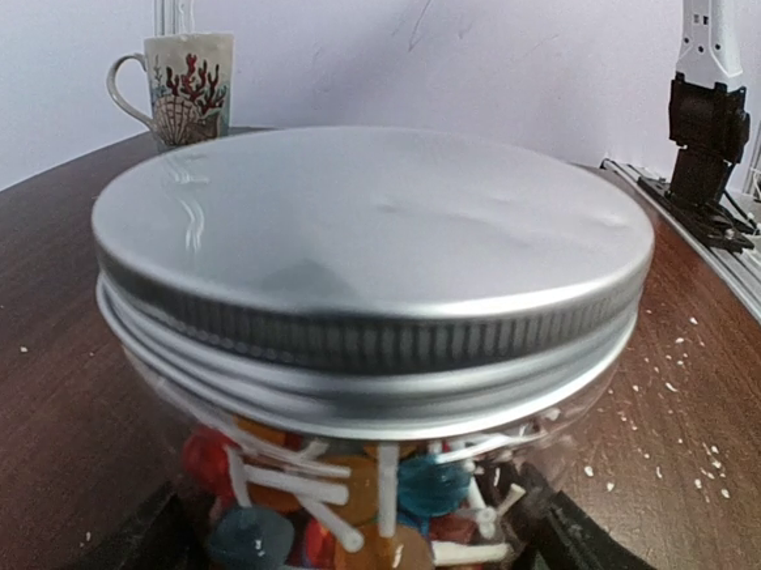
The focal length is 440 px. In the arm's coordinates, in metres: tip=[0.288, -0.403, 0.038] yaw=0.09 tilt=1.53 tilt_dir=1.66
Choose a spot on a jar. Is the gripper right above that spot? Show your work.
Jar: at (373, 322)
Going straight down, the gripper lands at: (354, 553)
Error right in the picture ≈ -0.001 m
Error up in the picture ≈ -0.021 m (measured parallel to the ground, though from here the point appears above the landing spot)
Picture right, in the arm's axes = (cos(yaw), sin(yaw)) = (cos(0.09), sin(0.09)) = (0.996, 0.090)
Picture up, in the arm's axes = (-sin(yaw), cos(yaw)) = (-0.090, 0.996)
Move = error right · picture right + error up · picture up = -0.001 · (0.996, 0.090) + (-0.021) · (-0.090, 0.996) = (0.001, -0.021) m
Target = tip + move = (0.288, -0.403) + (0.001, -0.021) = (0.289, -0.424) m
Length of the move = √(0.001² + (-0.021)²) = 0.021 m
Lined up (within 0.02 m)? 0.021 ≥ 0.02, so no
